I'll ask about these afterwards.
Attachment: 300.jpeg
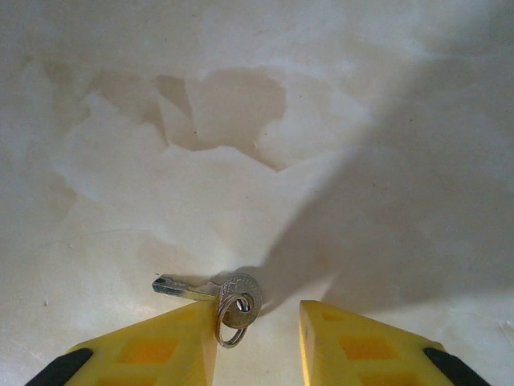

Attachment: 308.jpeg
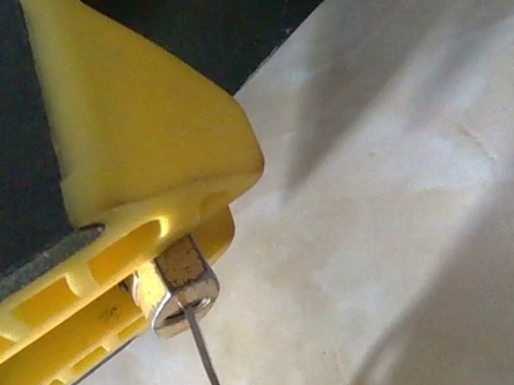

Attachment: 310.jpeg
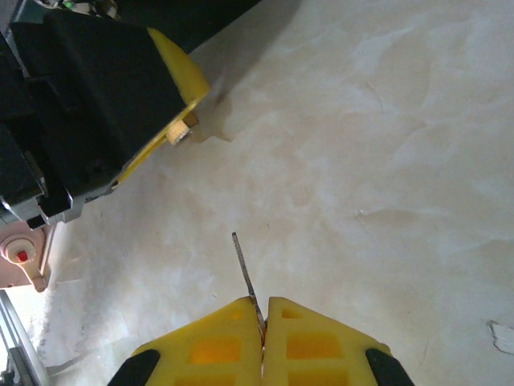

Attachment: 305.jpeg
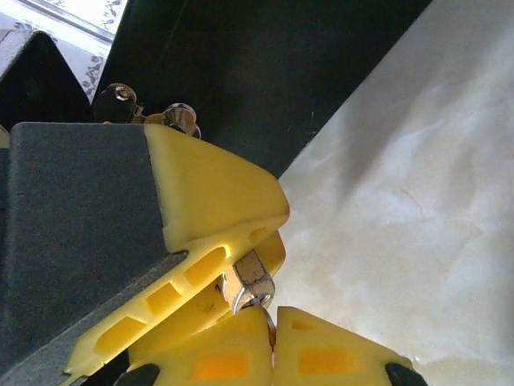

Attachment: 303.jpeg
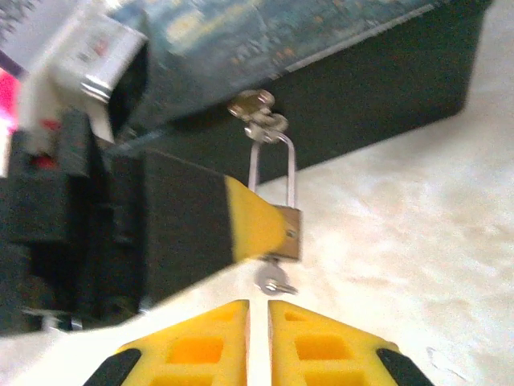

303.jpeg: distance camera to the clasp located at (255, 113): 6.4 inches.
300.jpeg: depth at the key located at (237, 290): 3.8 inches.
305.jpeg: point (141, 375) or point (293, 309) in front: Point (141, 375).
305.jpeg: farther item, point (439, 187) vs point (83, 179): Point (439, 187).
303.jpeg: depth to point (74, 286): 4.0 inches.
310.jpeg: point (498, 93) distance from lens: 3.6 inches.
